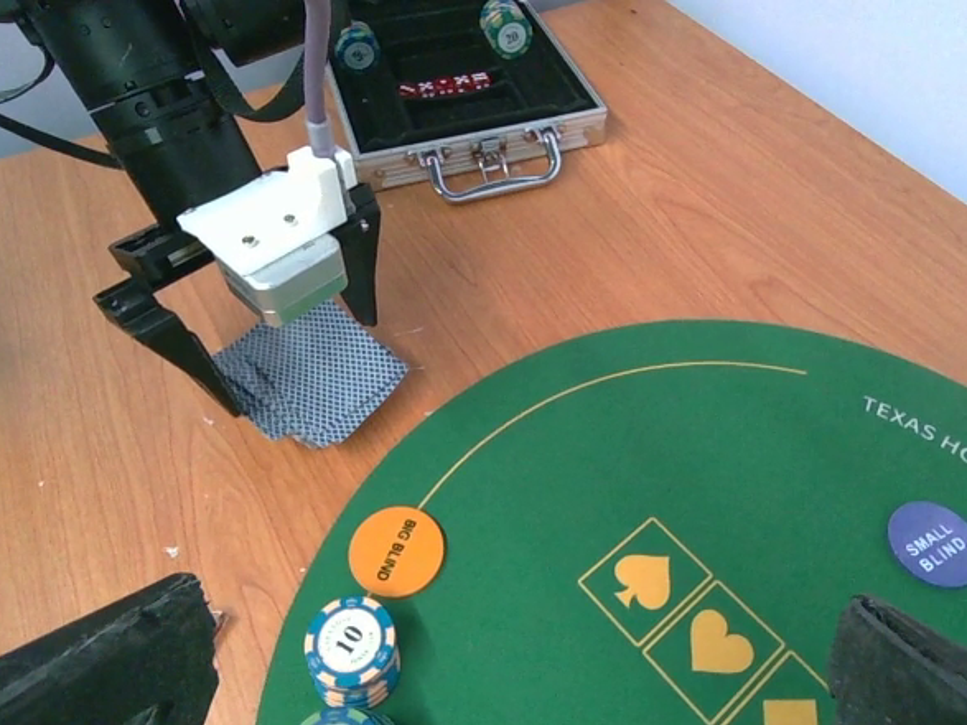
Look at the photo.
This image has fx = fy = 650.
how far forward must the claw go to be level with the orange disc @ (396, 559)
Use inches. Tell me briefly.

It's 7.1 in.

Is the orange disc @ (396, 559) right of the gripper or left of it? Tell me briefly.

The orange disc @ (396, 559)? left.

